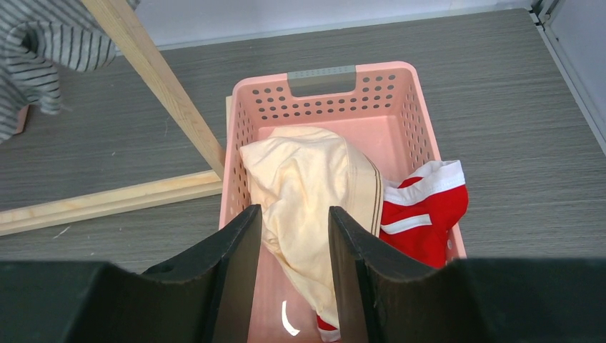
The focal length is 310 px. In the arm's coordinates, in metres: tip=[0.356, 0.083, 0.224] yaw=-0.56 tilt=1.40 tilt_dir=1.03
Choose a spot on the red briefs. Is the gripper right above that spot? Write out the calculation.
Red briefs: at (426, 204)
Going straight down, the gripper lands at: (319, 277)
Gap right in the image ≈ 0.097 m
Gap up in the image ≈ 0.051 m
Image right, in the arm's axes = (cos(yaw), sin(yaw)) = (cos(-0.56), sin(-0.56)) = (0.847, -0.531)
Image up, in the arm's axes = (-sin(yaw), cos(yaw)) = (0.531, 0.847)
Move = gap right × image right + gap up × image up = 0.097 × (0.847, -0.531) + 0.051 × (0.531, 0.847) = (0.109, -0.008) m
New position = tip + move = (0.356, 0.083) + (0.109, -0.008) = (0.465, 0.075) m
Distance to move = √(0.109² + (-0.008)²) = 0.109 m
Lined up (within 0.02 m)? 0.109 ≥ 0.02, so no
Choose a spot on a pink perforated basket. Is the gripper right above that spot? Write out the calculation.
Pink perforated basket: at (321, 75)
Going straight down, the gripper lands at: (319, 277)
Gap right in the image ≈ 0.013 m
Gap up in the image ≈ 0.220 m
Image right, in the arm's axes = (cos(yaw), sin(yaw)) = (cos(-0.56), sin(-0.56)) = (0.847, -0.531)
Image up, in the arm's axes = (-sin(yaw), cos(yaw)) = (0.531, 0.847)
Move = gap right × image right + gap up × image up = 0.013 × (0.847, -0.531) + 0.220 × (0.531, 0.847) = (0.128, 0.179) m
New position = tip + move = (0.356, 0.083) + (0.128, 0.179) = (0.484, 0.262) m
Distance to move = √(0.128² + 0.179²) = 0.220 m
Lined up (within 0.02 m)? 0.220 ≥ 0.02, so no
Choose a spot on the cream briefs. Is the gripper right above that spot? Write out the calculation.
Cream briefs: at (308, 179)
Going straight down, the gripper lands at: (319, 277)
Gap right in the image ≈ -0.005 m
Gap up in the image ≈ 0.084 m
Image right, in the arm's axes = (cos(yaw), sin(yaw)) = (cos(-0.56), sin(-0.56)) = (0.847, -0.531)
Image up, in the arm's axes = (-sin(yaw), cos(yaw)) = (0.531, 0.847)
Move = gap right × image right + gap up × image up = -0.005 × (0.847, -0.531) + 0.084 × (0.531, 0.847) = (0.040, 0.074) m
New position = tip + move = (0.356, 0.083) + (0.040, 0.074) = (0.396, 0.157) m
Distance to move = √(0.040² + 0.074²) = 0.084 m
Lined up (within 0.02 m)? 0.084 ≥ 0.02, so no
